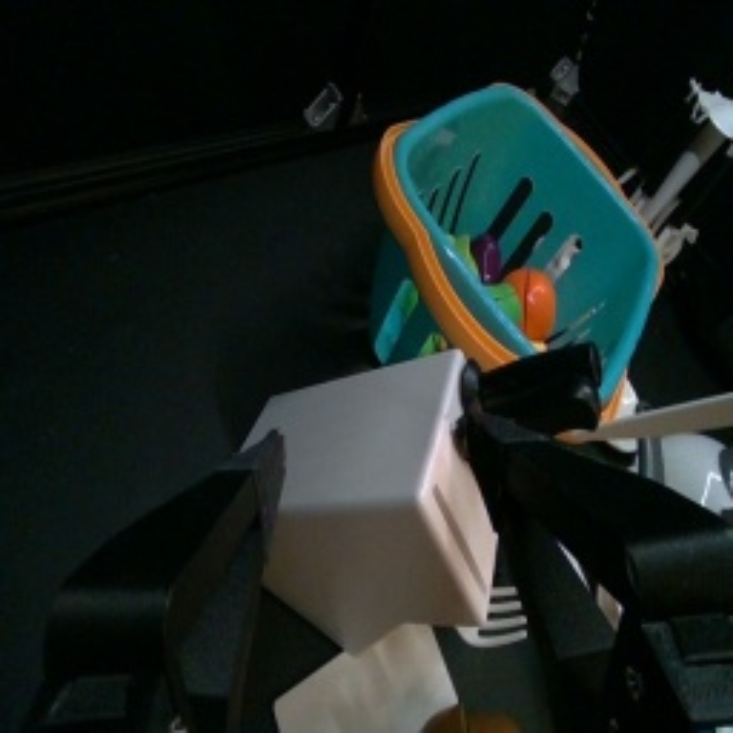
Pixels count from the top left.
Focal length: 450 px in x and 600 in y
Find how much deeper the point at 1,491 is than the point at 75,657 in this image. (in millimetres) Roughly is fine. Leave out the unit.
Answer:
195
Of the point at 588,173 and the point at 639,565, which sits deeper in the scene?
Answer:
point at 588,173
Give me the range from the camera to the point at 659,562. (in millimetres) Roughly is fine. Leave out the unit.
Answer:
72
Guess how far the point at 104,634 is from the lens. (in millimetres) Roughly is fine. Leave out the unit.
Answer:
68
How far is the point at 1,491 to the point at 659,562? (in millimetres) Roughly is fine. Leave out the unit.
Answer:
328
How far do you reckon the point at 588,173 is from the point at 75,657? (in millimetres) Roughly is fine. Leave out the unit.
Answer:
497
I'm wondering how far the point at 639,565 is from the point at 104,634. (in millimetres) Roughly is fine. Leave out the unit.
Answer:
85
